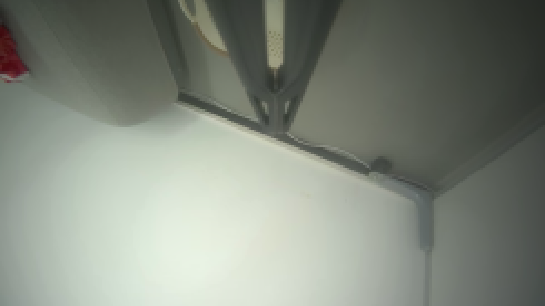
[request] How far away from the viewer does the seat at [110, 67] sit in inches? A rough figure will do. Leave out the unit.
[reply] 20
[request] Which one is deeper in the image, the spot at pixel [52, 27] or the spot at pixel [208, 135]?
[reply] spot at pixel [208, 135]
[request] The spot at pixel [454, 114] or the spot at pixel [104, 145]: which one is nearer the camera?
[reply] spot at pixel [454, 114]
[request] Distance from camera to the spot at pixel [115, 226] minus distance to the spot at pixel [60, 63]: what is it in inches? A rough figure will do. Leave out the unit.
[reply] 5
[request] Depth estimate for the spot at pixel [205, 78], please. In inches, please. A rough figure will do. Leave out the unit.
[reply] 32
